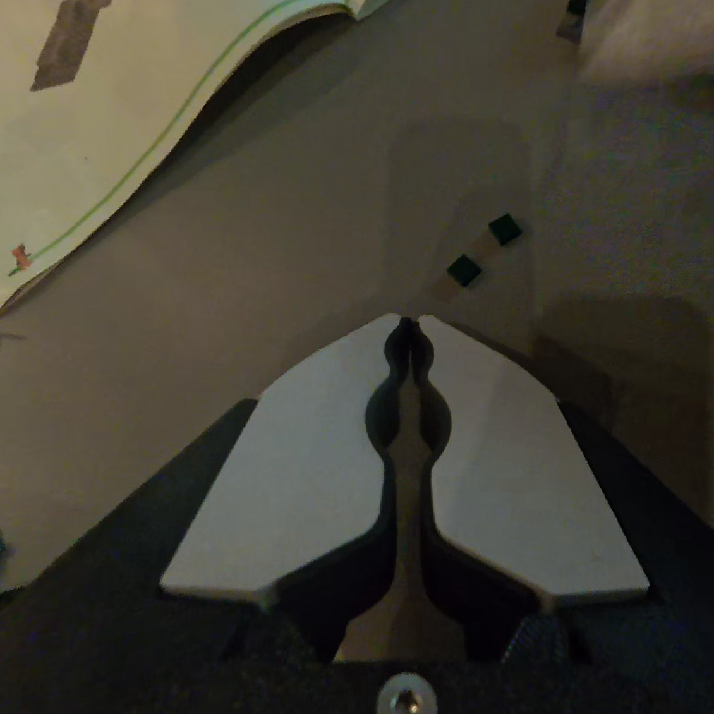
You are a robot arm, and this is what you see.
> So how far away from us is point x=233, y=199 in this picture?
203 mm
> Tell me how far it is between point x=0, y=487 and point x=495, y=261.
192 mm
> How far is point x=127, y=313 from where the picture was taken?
203 mm
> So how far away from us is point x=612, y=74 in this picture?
166 mm
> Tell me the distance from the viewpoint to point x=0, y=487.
199 mm
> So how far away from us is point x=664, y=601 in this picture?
59 mm
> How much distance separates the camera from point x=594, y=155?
161 mm
